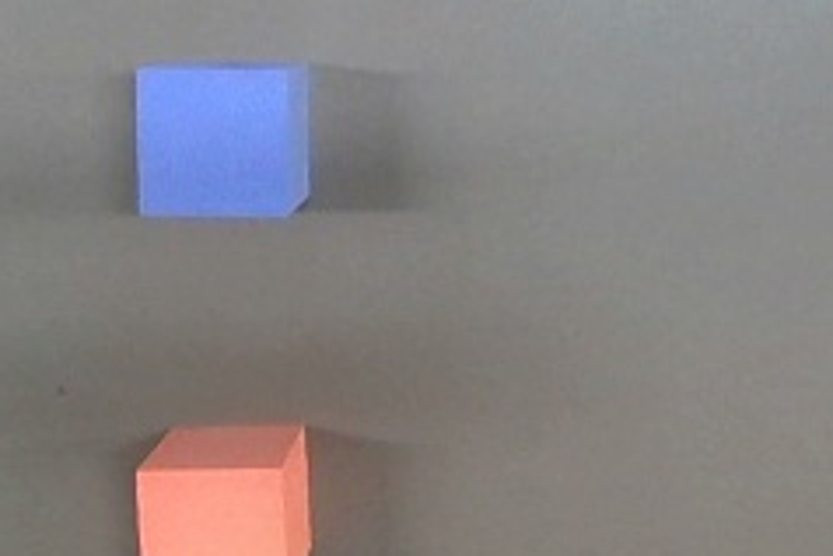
1. After spinning the image half a turn, is the blue block at x=222, y=127 on the left-hand side?
(A) yes
(B) no
(B)
2. Would a line sliding down from the top of the photo reach the orange block at x=222, y=491 before the blue block at x=222, y=127?
(A) yes
(B) no
(B)
3. If paint floods the photo upward from the bottom, does the orange block at x=222, y=491 stay clear of it longer than the blue block at x=222, y=127?
(A) yes
(B) no
(B)
4. Scanning the photo from its left edge to its right, does the centre come before or after the orange block at x=222, y=491?
(A) before
(B) after
(B)
5. If you were aiming the camera, would you swing it left or right to put the orange block at x=222, y=491 dead centre?
(A) left
(B) right
(A)
6. If this photo were cut into a left photo and a right photo, which one, left or right, would the blue block at x=222, y=127 mostly fit into?
(A) left
(B) right
(A)
